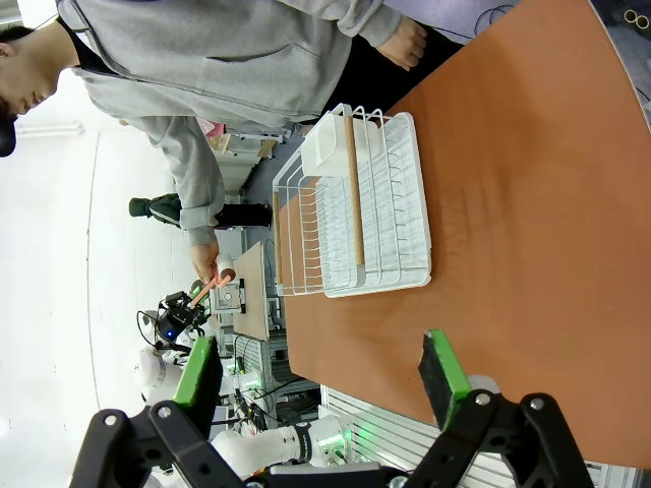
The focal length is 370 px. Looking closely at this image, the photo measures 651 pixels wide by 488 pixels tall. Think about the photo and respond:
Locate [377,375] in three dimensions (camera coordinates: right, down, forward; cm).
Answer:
(12.0, 29.0, 82.0)

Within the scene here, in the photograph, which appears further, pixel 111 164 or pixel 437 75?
pixel 111 164

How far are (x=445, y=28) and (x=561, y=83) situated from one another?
1.64 metres

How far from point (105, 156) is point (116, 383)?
7.684 feet

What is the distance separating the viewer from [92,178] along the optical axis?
127.92 inches

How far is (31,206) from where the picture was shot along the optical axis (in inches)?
114.88

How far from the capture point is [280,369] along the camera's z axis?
206.2 cm

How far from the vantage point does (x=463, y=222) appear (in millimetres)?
558

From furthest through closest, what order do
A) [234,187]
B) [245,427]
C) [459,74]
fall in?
1. [234,187]
2. [245,427]
3. [459,74]

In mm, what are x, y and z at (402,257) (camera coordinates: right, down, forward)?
(147, 13, 700)

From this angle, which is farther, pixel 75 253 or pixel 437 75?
pixel 75 253

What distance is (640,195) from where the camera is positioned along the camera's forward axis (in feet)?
0.92

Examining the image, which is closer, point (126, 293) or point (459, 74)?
point (459, 74)

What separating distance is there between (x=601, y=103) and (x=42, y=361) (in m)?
4.11

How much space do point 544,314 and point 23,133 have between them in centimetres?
467.2

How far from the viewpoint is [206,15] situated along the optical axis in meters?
0.51

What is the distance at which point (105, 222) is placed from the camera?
324.2 cm

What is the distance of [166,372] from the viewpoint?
3.242ft

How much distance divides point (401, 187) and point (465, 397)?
615 millimetres

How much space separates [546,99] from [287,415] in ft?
7.65

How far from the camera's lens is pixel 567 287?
1.235 feet

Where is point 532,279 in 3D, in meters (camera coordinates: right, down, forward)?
(0.269, 0.036, 0.428)

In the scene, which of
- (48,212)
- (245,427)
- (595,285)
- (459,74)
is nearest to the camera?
(595,285)
